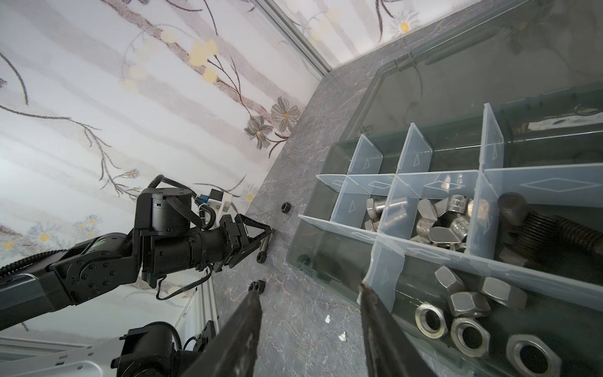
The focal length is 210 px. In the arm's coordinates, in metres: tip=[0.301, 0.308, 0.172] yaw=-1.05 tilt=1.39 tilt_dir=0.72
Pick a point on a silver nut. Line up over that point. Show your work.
Silver nut: at (539, 352)
Where the gripper would land: (449, 355)
Gap right in the picture ≈ 0.052 m
Gap up in the picture ≈ -0.006 m
Picture right, in the arm's axes = (cos(yaw), sin(yaw)) = (cos(-1.05), sin(-1.05)) = (0.498, -0.867)
Picture up, in the arm's axes = (-sin(yaw), cos(yaw)) = (0.867, 0.498)
Move = gap right · picture right + gap up · picture up = 0.052 · (0.498, -0.867) + (-0.006) · (0.867, 0.498) = (0.021, -0.048) m
Goal = tip + move = (0.301, 0.308) + (0.021, -0.048) = (0.322, 0.260) m
Length of the move = √(0.021² + (-0.048)²) = 0.052 m
Lined up before moving (within 0.02 m)? 0.052 ≥ 0.02, so no
